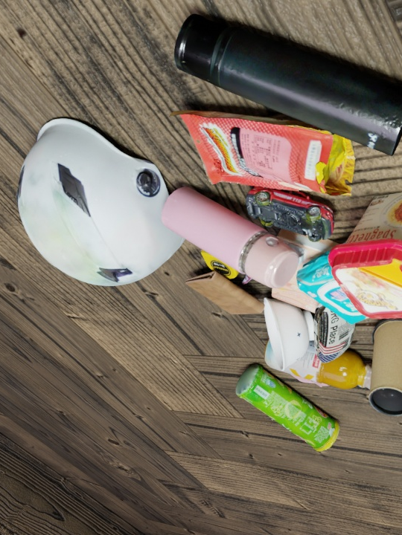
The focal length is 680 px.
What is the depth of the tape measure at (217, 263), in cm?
104.0
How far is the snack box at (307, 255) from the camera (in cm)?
98.5
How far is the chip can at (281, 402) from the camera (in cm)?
132.9
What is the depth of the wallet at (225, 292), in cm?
109.3
